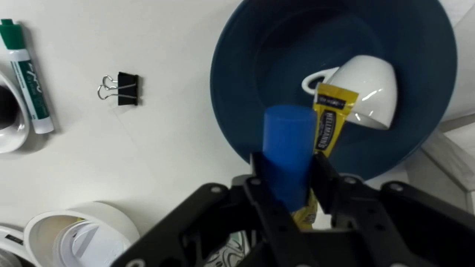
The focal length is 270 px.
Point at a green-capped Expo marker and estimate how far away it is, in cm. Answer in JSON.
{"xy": [31, 83], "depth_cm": 28.8}
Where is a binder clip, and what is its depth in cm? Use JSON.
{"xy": [128, 88], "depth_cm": 28.3}
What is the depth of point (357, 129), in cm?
26.4
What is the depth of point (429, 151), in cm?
22.8
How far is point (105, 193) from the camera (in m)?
0.362
